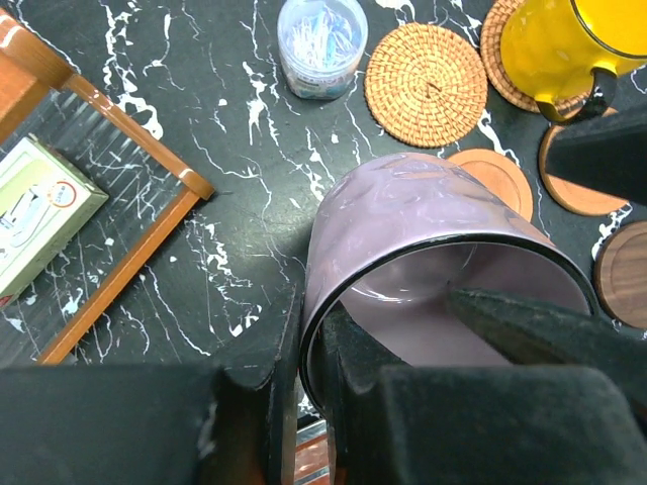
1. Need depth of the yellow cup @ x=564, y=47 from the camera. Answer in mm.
Maybe 248 millimetres.
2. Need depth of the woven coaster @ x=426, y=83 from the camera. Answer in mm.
Maybe 310 millimetres.
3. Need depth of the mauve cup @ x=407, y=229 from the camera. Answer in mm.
Maybe 106 millimetres.
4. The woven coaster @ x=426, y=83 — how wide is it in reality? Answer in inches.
I'd put it at 3.8 inches.
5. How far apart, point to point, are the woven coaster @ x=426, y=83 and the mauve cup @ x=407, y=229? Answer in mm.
My estimate is 246 millimetres.
